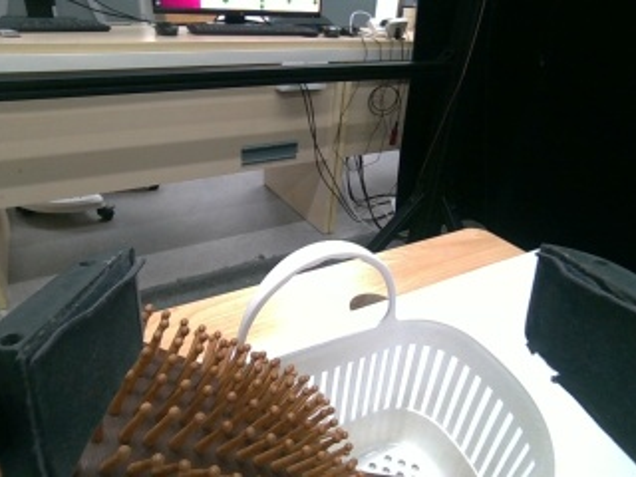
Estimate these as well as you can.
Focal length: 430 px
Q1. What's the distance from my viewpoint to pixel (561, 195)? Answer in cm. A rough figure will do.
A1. 134 cm

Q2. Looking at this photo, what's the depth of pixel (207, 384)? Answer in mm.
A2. 114 mm

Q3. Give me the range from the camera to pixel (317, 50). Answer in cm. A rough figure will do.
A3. 136 cm

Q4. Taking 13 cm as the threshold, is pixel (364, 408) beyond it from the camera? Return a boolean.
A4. true

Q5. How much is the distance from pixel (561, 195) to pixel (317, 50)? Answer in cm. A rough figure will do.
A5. 87 cm

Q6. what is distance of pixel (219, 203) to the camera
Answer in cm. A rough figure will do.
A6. 194 cm

